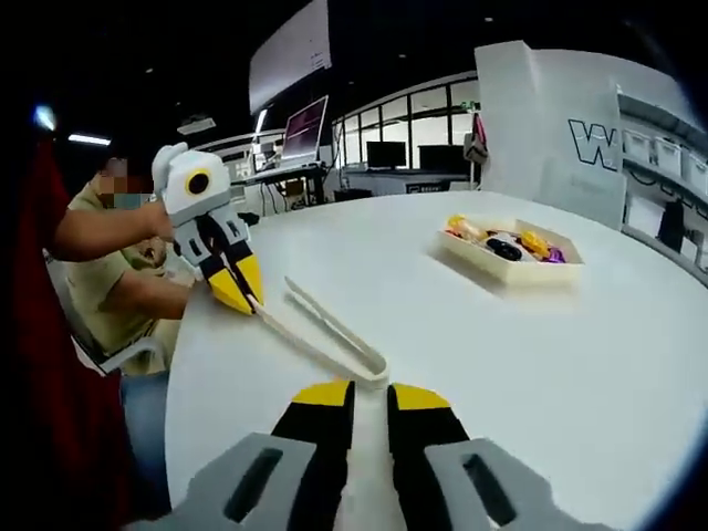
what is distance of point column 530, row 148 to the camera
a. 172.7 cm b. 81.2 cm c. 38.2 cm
a
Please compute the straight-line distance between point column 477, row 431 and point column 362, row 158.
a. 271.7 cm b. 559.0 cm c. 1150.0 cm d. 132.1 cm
b
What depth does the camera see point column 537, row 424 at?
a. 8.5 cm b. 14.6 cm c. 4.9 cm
a
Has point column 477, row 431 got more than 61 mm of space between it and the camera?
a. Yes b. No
a
